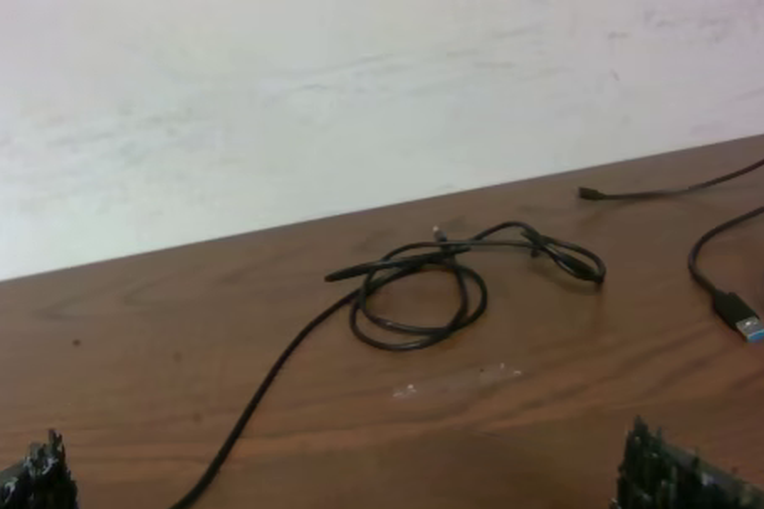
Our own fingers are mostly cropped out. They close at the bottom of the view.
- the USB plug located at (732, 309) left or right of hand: right
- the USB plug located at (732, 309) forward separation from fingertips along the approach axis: 0.249 metres
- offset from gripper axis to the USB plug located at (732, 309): right by 0.259 metres and down by 0.081 metres
